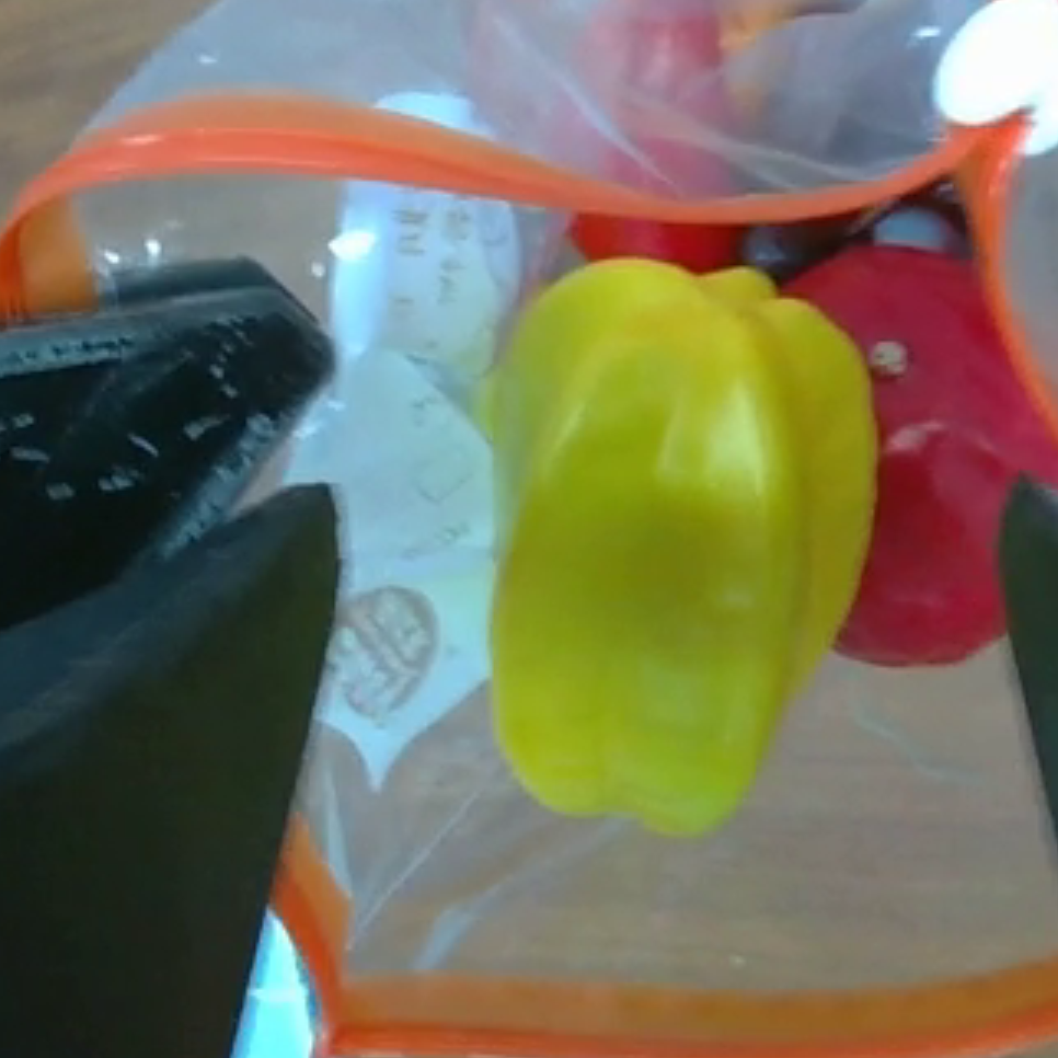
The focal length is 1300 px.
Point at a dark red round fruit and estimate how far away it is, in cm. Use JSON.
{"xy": [961, 428], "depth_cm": 20.6}
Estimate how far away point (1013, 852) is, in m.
0.352
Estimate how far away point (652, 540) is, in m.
0.161
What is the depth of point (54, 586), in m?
0.129
